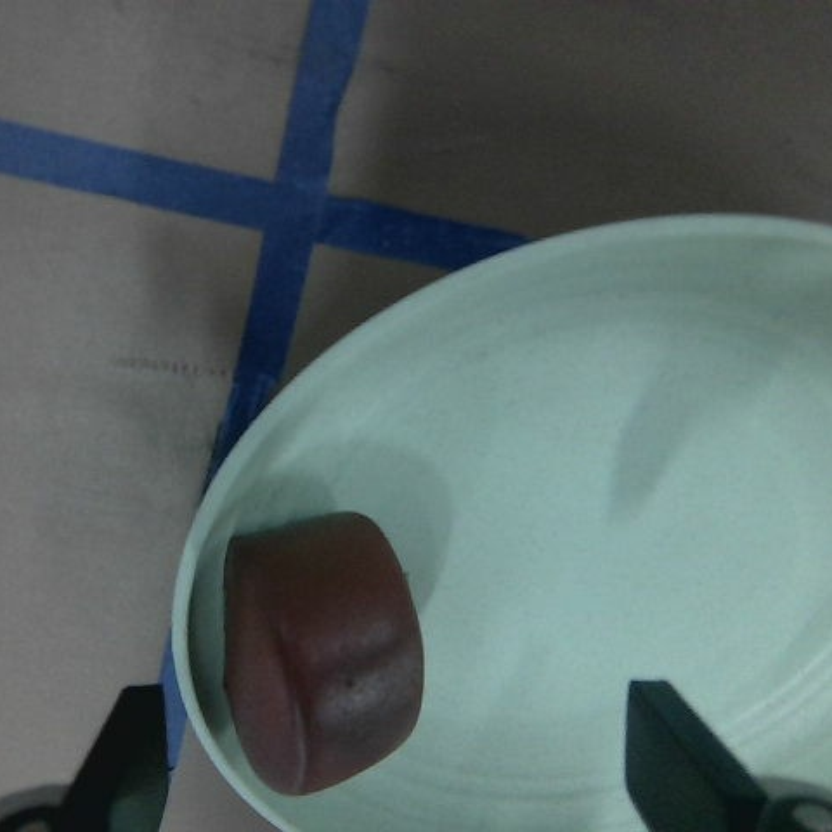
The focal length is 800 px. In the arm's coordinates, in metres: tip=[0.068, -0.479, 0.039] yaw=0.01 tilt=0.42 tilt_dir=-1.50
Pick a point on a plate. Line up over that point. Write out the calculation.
Plate: pixel (607, 437)
Spot straight below the gripper: (387, 679)
Gap right in the image ≈ 0.051 m
Gap up in the image ≈ 0.036 m
Image right, in the arm's axes = (cos(yaw), sin(yaw)) = (cos(0.01), sin(0.01)) = (1.000, 0.010)
Image up, in the arm's axes = (-sin(yaw), cos(yaw)) = (-0.010, 1.000)
Move = gap right × image right + gap up × image up = 0.051 × (1.000, 0.010) + 0.036 × (-0.010, 1.000) = (0.051, 0.037) m
New position = tip + move = (0.068, -0.479) + (0.051, 0.037) = (0.119, -0.442) m
Length of the move = √(0.051² + 0.037²) = 0.063 m
Lined up before moving (within 0.02 m)? 0.063 ≥ 0.02, so no
